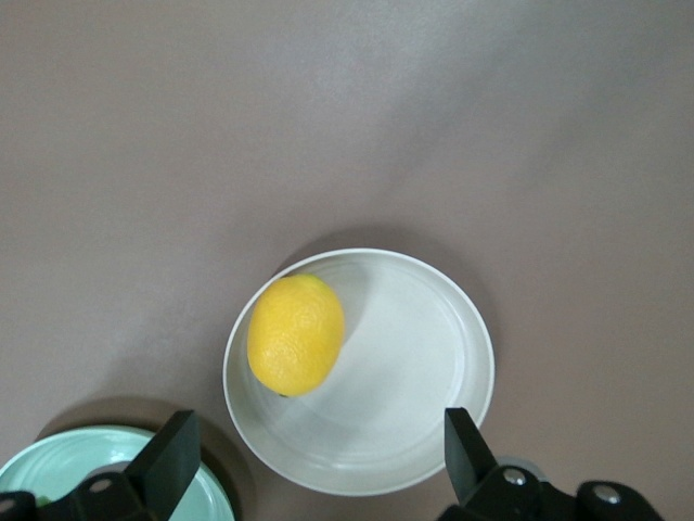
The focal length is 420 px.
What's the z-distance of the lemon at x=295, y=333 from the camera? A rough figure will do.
0.27 metres
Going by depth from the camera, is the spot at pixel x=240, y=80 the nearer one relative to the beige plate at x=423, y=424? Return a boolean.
true
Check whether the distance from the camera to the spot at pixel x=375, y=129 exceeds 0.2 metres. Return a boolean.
true
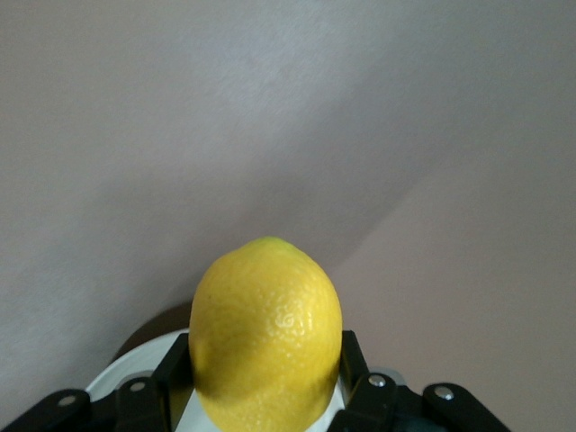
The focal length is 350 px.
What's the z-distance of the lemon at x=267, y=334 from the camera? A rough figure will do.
0.12 metres
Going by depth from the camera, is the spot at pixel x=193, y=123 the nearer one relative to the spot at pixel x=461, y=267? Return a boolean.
true
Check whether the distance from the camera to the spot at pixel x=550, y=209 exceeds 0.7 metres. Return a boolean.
false
